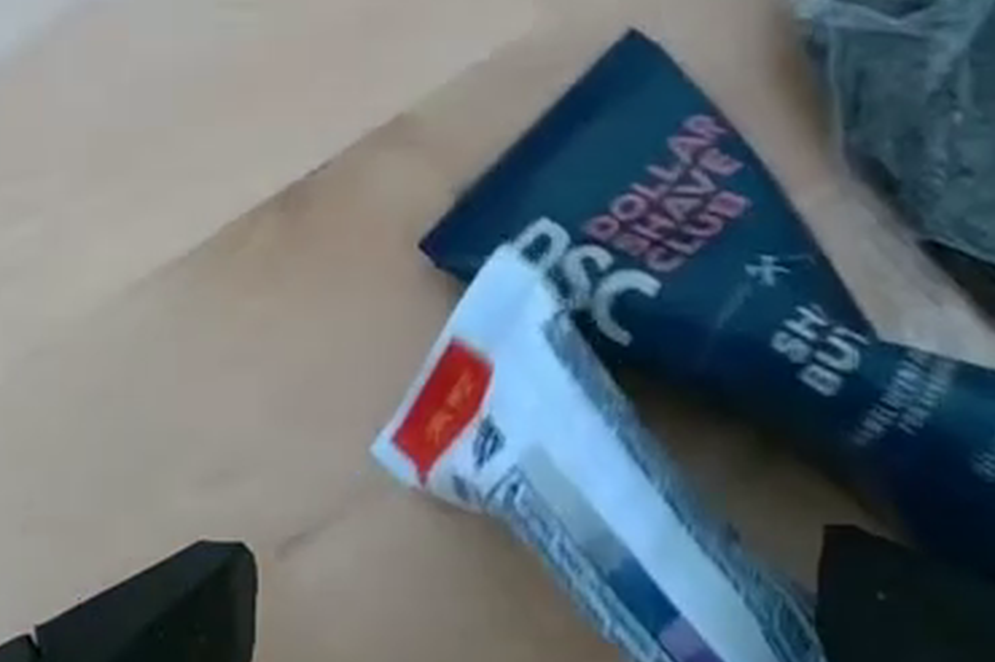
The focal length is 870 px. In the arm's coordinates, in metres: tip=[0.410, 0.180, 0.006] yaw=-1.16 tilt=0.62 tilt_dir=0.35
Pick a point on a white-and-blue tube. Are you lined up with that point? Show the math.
White-and-blue tube: pixel (622, 558)
Where the gripper would land if it went straight down: (534, 556)
Offset right in the image ≈ 0.008 m
Offset up in the image ≈ -0.001 m
Image right, in the arm's axes = (cos(yaw), sin(yaw)) = (cos(-1.16), sin(-1.16)) = (0.399, -0.917)
Image up, in the arm's axes = (-sin(yaw), cos(yaw)) = (0.917, 0.399)
Move = offset right × image right + offset up × image up = 0.008 × (0.399, -0.917) + (-0.001) × (0.917, 0.399) = (0.002, -0.008) m
Target = tip + move = (0.410, 0.180) + (0.002, -0.008) = (0.412, 0.172) m
Length of the move = √(0.002² + (-0.008)²) = 0.008 m
Lined up (within 0.02 m)? 0.008 < 0.02, so yes
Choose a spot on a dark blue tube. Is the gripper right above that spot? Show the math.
Dark blue tube: pixel (851, 372)
Where the gripper would land if it went straight down: (534, 556)
Offset right in the image ≈ 0.032 m
Offset up in the image ≈ 0.018 m
Image right, in the arm's axes = (cos(yaw), sin(yaw)) = (cos(-1.16), sin(-1.16)) = (0.399, -0.917)
Image up, in the arm's axes = (-sin(yaw), cos(yaw)) = (0.917, 0.399)
Move = offset right × image right + offset up × image up = 0.032 × (0.399, -0.917) + 0.018 × (0.917, 0.399) = (0.029, -0.022) m
Target = tip + move = (0.410, 0.180) + (0.029, -0.022) = (0.439, 0.158) m
Length of the move = √(0.029² + (-0.022)²) = 0.036 m
Lined up (within 0.02 m)? 0.036 ≥ 0.02, so no
